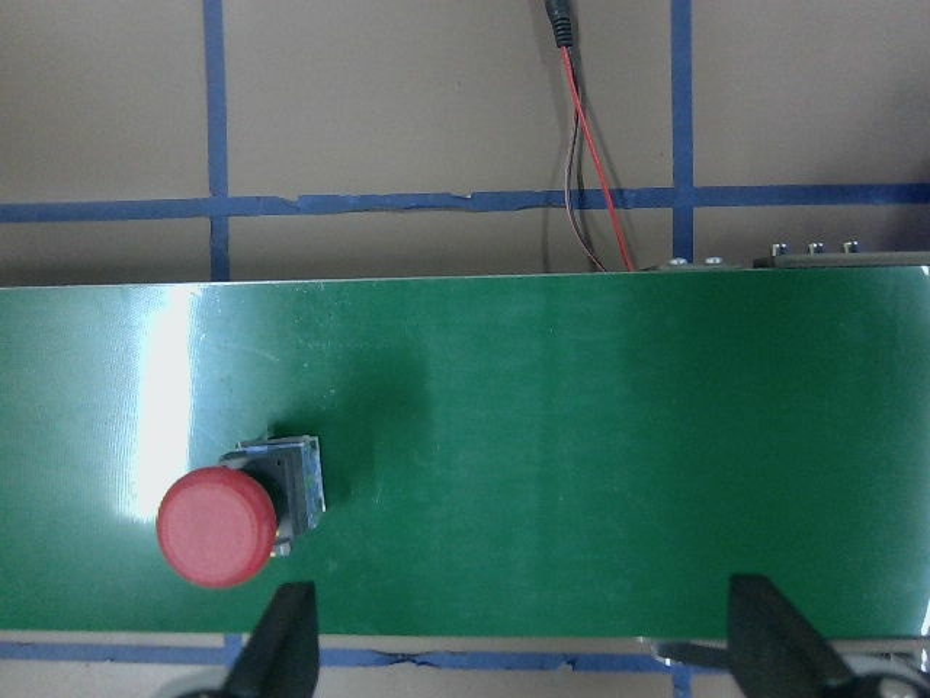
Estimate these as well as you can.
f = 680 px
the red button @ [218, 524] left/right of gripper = Left.
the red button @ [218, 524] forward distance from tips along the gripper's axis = 61 mm.
